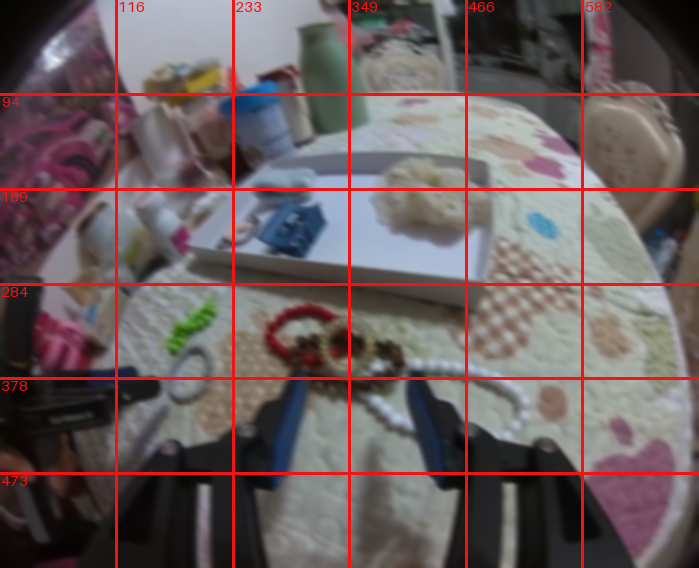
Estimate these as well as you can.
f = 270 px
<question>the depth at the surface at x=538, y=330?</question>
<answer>172 mm</answer>
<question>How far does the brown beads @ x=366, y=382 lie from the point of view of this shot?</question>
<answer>170 mm</answer>
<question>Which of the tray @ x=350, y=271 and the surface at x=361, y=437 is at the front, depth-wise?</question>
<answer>The surface at x=361, y=437</answer>
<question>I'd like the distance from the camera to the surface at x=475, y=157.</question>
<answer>333 mm</answer>
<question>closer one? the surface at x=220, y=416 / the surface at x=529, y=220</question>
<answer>The surface at x=220, y=416</answer>
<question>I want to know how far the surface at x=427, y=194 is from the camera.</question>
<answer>228 mm</answer>
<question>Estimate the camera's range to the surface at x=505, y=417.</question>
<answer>145 mm</answer>
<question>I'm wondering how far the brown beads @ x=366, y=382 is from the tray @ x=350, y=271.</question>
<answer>87 mm</answer>
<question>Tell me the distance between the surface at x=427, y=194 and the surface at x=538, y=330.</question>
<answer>155 mm</answer>
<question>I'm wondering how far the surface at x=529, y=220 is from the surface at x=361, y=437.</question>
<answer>273 mm</answer>
